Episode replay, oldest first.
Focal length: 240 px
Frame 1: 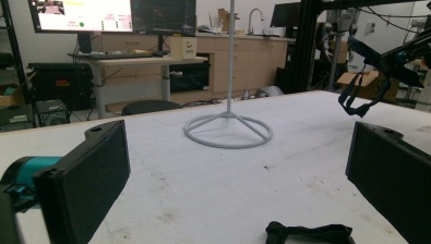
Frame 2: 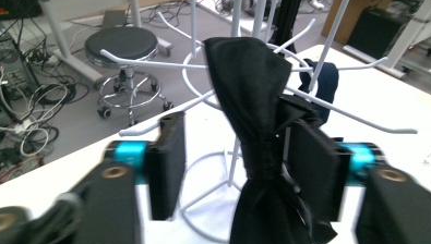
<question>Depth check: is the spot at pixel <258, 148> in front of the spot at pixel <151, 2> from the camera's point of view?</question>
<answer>Yes</answer>
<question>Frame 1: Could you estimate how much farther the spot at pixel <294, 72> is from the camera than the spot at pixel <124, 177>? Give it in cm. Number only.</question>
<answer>144.0</answer>
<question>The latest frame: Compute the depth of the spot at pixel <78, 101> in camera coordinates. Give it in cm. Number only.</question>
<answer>139.5</answer>
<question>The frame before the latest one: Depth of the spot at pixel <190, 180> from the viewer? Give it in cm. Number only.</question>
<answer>23.9</answer>
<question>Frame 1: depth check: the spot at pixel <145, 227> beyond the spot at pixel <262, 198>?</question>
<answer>No</answer>
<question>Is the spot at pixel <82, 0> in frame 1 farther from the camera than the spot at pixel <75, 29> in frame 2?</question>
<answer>No</answer>
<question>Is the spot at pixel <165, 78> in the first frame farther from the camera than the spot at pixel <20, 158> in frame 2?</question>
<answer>Yes</answer>
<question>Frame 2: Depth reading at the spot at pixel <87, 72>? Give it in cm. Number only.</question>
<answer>147.4</answer>
